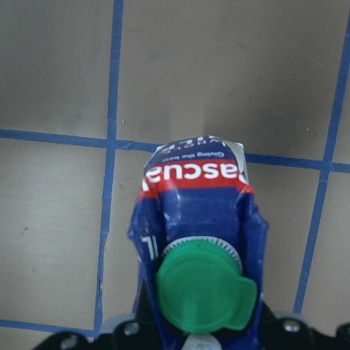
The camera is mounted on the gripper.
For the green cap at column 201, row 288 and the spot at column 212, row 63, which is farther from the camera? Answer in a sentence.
Depth comparison of the green cap at column 201, row 288 and the spot at column 212, row 63: the farther is the spot at column 212, row 63.
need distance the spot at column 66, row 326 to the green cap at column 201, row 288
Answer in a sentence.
Taking depth into account, the spot at column 66, row 326 and the green cap at column 201, row 288 are 368 mm apart.
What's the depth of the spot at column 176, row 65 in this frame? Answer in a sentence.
The distance from the camera to the spot at column 176, row 65 is 356 mm.
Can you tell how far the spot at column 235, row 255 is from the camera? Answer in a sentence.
The estimated depth of the spot at column 235, row 255 from the camera is 124 mm.
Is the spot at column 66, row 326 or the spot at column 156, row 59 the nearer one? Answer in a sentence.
Comparing how far the spot at column 66, row 326 and the spot at column 156, row 59 are from the camera, the nearer is the spot at column 156, row 59.
